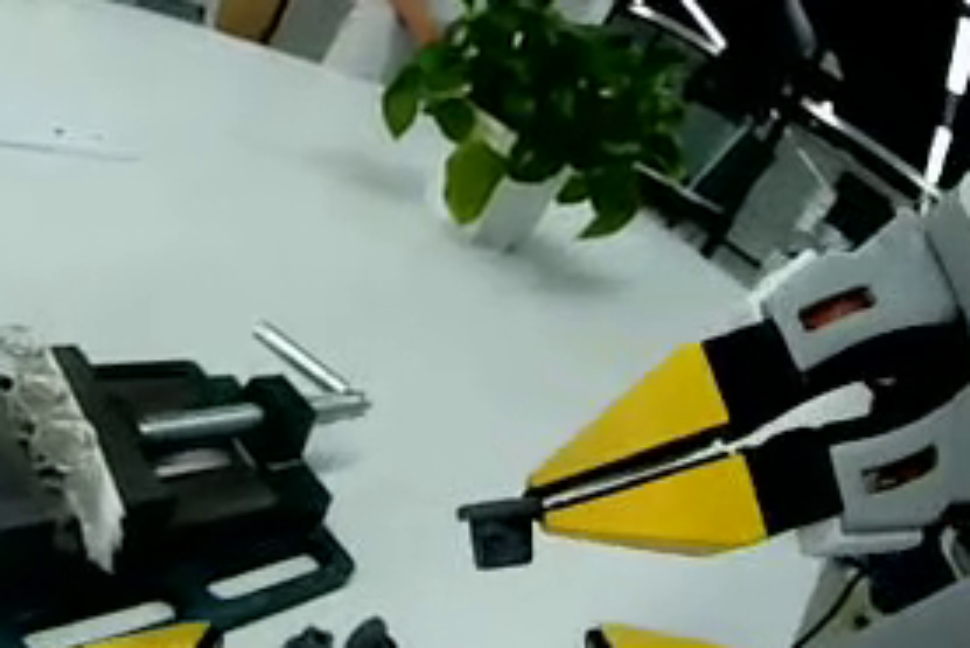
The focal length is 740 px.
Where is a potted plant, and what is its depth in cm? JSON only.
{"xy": [555, 106], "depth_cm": 76.6}
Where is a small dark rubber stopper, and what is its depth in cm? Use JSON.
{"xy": [369, 642], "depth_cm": 25.4}
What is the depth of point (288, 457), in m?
0.30
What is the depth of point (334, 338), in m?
0.47
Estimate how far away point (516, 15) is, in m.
0.78
